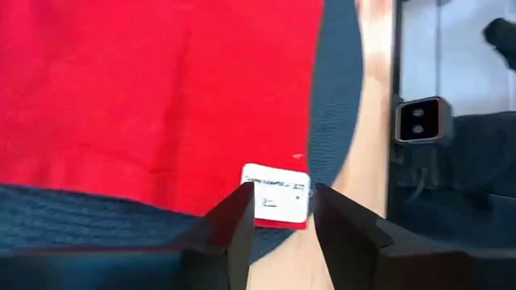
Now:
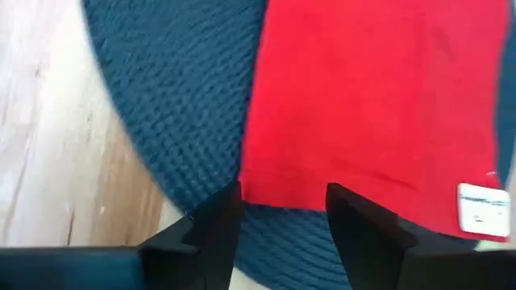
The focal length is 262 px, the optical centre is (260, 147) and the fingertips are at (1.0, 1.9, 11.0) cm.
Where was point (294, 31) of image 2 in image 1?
out of view
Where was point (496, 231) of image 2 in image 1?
[290, 217]
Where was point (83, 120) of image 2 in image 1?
out of view
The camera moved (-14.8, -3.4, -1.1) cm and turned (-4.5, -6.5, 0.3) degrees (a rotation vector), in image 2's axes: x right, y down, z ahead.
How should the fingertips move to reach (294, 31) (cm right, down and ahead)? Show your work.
Match in image 1: out of view, so can't triangulate
Depth by eye ≈ 13.3 cm
Right of the camera = (x - centre x) × depth / focal length = (294 - 260) × 13.3 / 262 = 1.7 cm
Down from the camera = (y - centre y) × depth / focal length = (31 - 147) × 13.3 / 262 = -5.9 cm
From the fingertips = (right, down, depth) - fingertips = (1.7, -5.9, 13.3) - (1.0, 1.9, 11.0) = (0.7, -7.8, 2.3) cm
Is that point where the fingertips would close? no
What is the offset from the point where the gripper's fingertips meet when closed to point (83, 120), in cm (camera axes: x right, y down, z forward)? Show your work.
Match in image 1: out of view, so can't triangulate
Depth by eye ≈ 9.3 cm
Right of the camera = (x - centre x) × depth / focal length = (83 - 260) × 9.3 / 262 = -6.3 cm
Down from the camera = (y - centre y) × depth / focal length = (120 - 147) × 9.3 / 262 = -1.0 cm
From the fingertips = (right, down, depth) - fingertips = (-6.3, -1.0, 9.3) - (1.0, 1.9, 11.0) = (-7.3, -2.9, -1.7) cm
Is that point where the fingertips would close? no
